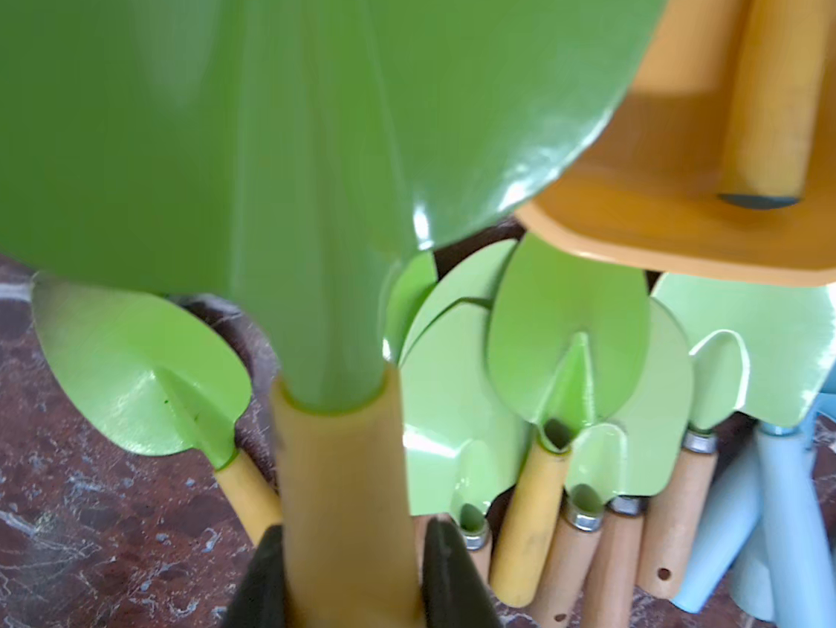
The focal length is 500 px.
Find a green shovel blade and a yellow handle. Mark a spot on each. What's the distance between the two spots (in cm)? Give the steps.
Green shovel blade: pixel (145, 369), depth ≈ 21.6 cm
Yellow handle: pixel (363, 598), depth ≈ 6.8 cm
Gap across the image ≈ 9.4 cm
Depth gap = 21.6 - 6.8 = 14.8 cm
Distance = √(gap across the image² + depth gap²) = √(9.4² + 14.8²) = 17.5 cm
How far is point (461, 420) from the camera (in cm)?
22.9
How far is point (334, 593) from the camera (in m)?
0.068
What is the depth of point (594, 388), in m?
0.221
